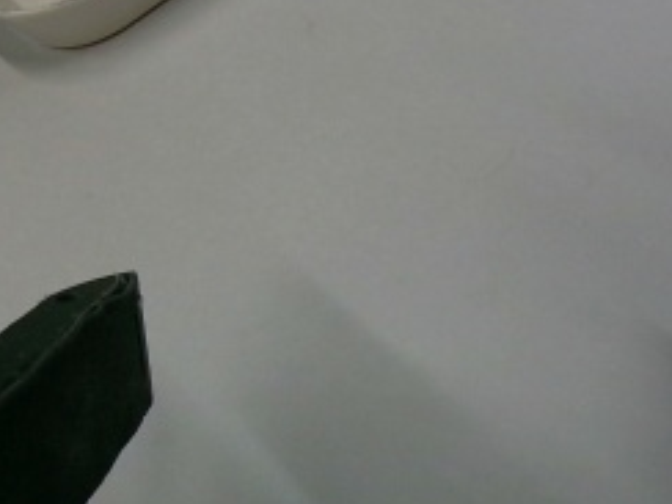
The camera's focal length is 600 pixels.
Q: Are the camera and the surface at (128,450) separated by more than 0.052m?
A: yes
Q: What's the z-distance of the surface at (155,125) from the camera? In m, please.
A: ~0.167m
Q: Can you tell me which is farther away, the surface at (433,103) or the surface at (637,414)?
A: the surface at (433,103)
Q: Tell me the distance from the viewpoint to the surface at (147,50). In m, please.
A: ~0.187m
Q: I want to know how far the surface at (232,114) is from the camera. In m, please.
A: ~0.162m
Q: How far apart, point to point, are the surface at (147,50) and the surface at (232,114)? In m, please.
A: ~0.047m
Q: the depth at the surface at (238,298)? In m, please.
A: ~0.129m
